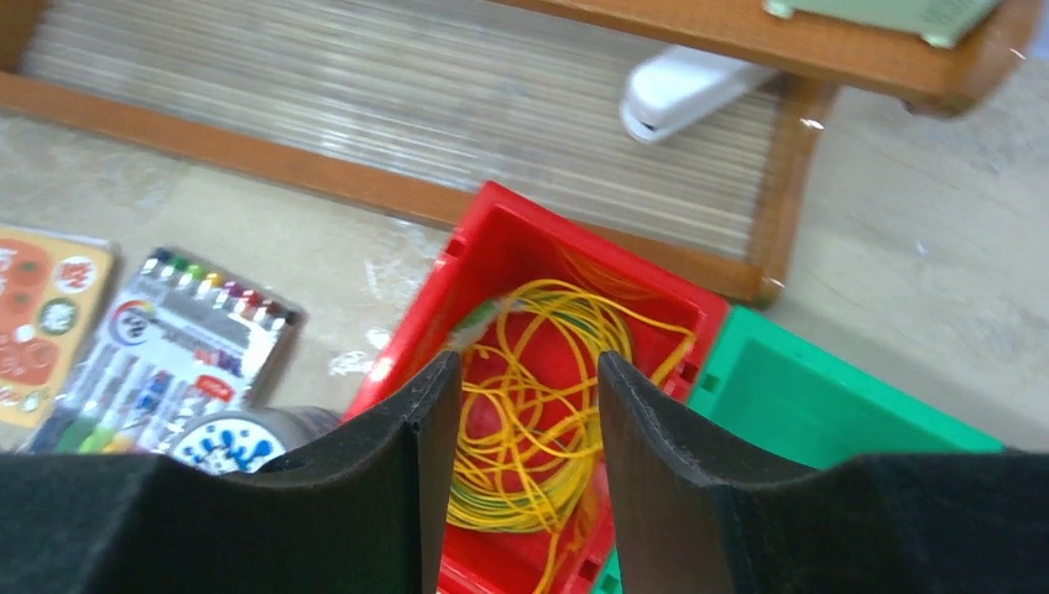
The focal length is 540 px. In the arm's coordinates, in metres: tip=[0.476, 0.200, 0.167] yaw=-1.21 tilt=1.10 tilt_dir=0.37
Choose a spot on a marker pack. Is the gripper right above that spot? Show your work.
Marker pack: at (194, 331)
Spot straight below the gripper: (539, 388)
Error right in the picture ≈ -0.191 m
Error up in the picture ≈ 0.032 m
Picture right, in the arm's axes = (cos(yaw), sin(yaw)) = (cos(-1.21), sin(-1.21)) = (0.353, -0.936)
Picture up, in the arm's axes = (-sin(yaw), cos(yaw)) = (0.936, 0.353)
Move = error right * picture right + error up * picture up = -0.191 * (0.353, -0.936) + 0.032 * (0.936, 0.353) = (-0.037, 0.190) m
Target = tip + move = (0.476, 0.200) + (-0.037, 0.190) = (0.439, 0.390) m
Distance to move = sqrt((-0.037)^2 + 0.190^2) = 0.194 m
Lined up (within 0.02 m)? 0.194 >= 0.02, so no
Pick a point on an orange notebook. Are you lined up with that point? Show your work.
Orange notebook: at (56, 266)
Spot straight below the gripper: (539, 388)
Error right in the picture ≈ -0.279 m
Error up in the picture ≈ 0.070 m
Picture right, in the arm's axes = (cos(yaw), sin(yaw)) = (cos(-1.21), sin(-1.21)) = (0.353, -0.936)
Picture up, in the arm's axes = (-sin(yaw), cos(yaw)) = (0.936, 0.353)
Move = error right * picture right + error up * picture up = -0.279 * (0.353, -0.936) + 0.070 * (0.936, 0.353) = (-0.033, 0.286) m
Target = tip + move = (0.476, 0.200) + (-0.033, 0.286) = (0.443, 0.486) m
Distance to move = sqrt((-0.033)^2 + 0.286^2) = 0.288 m
Lined up (within 0.02 m)? 0.288 >= 0.02, so no
